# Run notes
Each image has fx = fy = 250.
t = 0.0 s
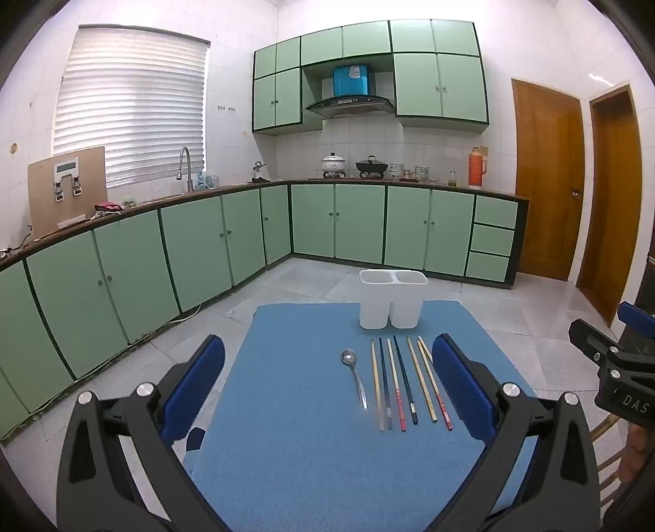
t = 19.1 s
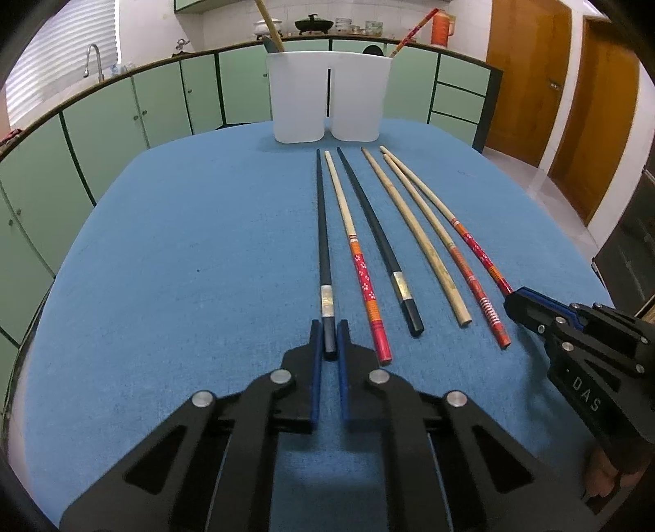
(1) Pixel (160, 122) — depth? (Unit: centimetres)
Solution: 111.3 cm
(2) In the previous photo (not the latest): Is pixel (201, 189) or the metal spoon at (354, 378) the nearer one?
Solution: The metal spoon at (354, 378)
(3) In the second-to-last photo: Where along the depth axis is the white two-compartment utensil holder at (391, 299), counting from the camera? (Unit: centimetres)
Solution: 53.5 cm
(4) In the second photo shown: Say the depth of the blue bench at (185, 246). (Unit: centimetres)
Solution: 16.6 cm
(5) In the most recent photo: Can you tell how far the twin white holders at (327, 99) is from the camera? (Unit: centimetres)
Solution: 26.0 cm
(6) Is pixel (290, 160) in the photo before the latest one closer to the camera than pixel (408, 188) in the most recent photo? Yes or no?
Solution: No
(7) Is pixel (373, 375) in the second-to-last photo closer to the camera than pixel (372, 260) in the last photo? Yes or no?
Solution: No
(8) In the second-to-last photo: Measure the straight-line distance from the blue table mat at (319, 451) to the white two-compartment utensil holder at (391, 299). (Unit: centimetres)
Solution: 34.8 cm
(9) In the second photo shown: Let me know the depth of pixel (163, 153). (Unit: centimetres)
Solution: 30.1 cm
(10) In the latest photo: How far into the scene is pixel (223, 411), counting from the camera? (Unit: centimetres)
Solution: 6.5 cm
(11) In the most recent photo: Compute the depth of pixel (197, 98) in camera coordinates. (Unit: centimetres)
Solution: 135.5 cm
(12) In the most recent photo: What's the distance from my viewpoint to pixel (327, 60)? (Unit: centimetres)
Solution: 20.9 cm
